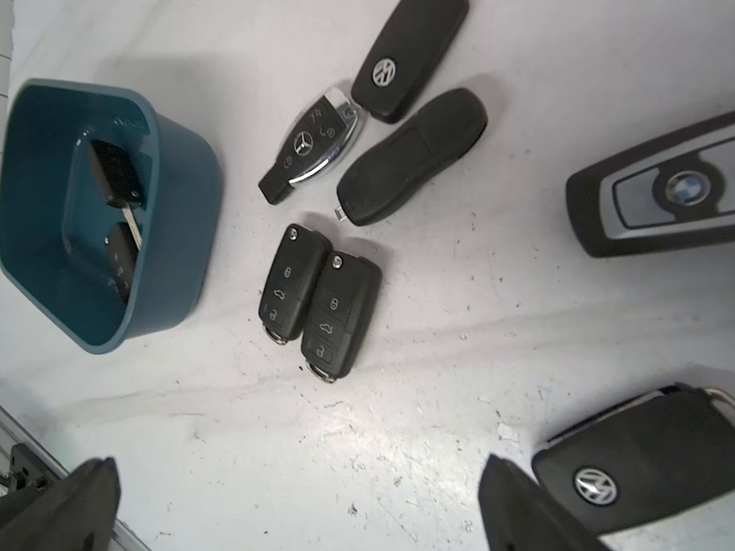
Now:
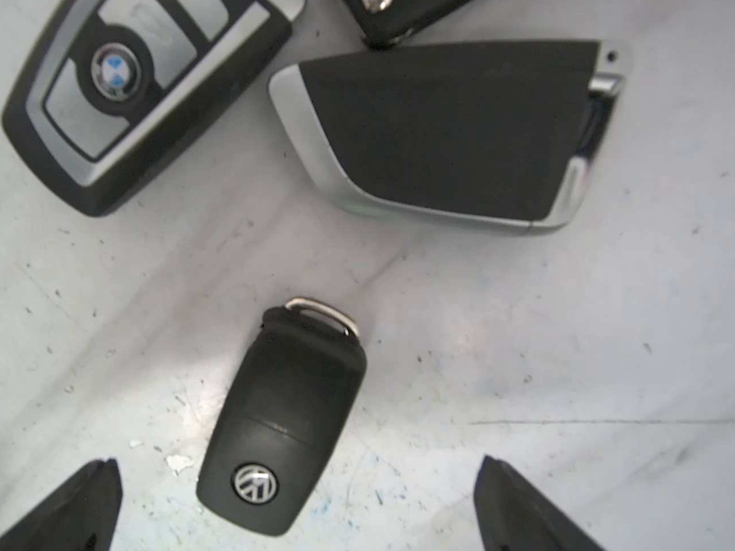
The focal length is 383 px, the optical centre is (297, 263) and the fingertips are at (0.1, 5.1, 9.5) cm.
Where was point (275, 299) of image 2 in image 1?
[682, 378]
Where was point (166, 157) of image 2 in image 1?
[674, 248]
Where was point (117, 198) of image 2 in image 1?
[617, 254]
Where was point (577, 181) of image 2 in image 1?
out of view
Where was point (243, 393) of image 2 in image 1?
[630, 422]
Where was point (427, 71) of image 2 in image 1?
out of view
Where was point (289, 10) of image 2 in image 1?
out of view
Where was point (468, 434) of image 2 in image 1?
out of view
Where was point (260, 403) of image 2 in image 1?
[644, 438]
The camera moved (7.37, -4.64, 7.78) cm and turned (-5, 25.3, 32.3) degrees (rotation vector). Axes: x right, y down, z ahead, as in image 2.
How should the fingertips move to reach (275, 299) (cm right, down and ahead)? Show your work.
In image 1: (682, 378)
Lens distortion: small
Without the rotation = (682, 378) rotated by (5, -25.3, -32.3) degrees = (434, 193)
Shift in x = 434 - 275 = 159 px
Pixels from centre = 434 - 297 = 137 px
Depth = (focal length * move right - pixels from centre * move ahead) / shift = (383 * 7.37 - 137 * 7.78) / 159 = (2822.71 - 1065.86) / 159 = 1756.85 / 159 = 11.0 cm
Right of the camera = (x - centre x) * depth / focal length = (275 - 297) * 11.0 / 383 = -0.6 cm
Down from the camera = (y - centre y) * depth / focal length = (299 - 263) * 11.0 / 383 = 1.0 cm
From the fingertips = (right, down, depth) - fingertips = (-0.6, 1.0, 11.0) - (0.1, 5.1, 9.5) = (-0.7, -4.1, 1.5) cm
Between the fingers? no
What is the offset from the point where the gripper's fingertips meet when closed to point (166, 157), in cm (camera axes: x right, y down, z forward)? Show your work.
In image 1: (674, 248)
Lens distortion: small
Without the rotation = (674, 248) rotated by (5, -25.3, -32.3) degrees = (386, 106)
Shift in x = 386 - 166 = 220 px
Pixels from centre = 386 - 297 = 89 px
Depth = (focal length * move right - pixels from centre * move ahead) / shift = (383 * 7.37 - 89 * 7.78) / 220 = (2822.71 - 692.42) / 220 = 2130.29 / 220 = 9.7 cm
Right of the camera: about -3.3 cm
Down from the camera: about -2.5 cm
From the fingertips = (right, down, depth) - fingertips = (-3.3, -2.5, 9.7) - (0.1, 5.1, 9.5) = (-3.4, -7.6, 0.2) cm
Between the fingers? no
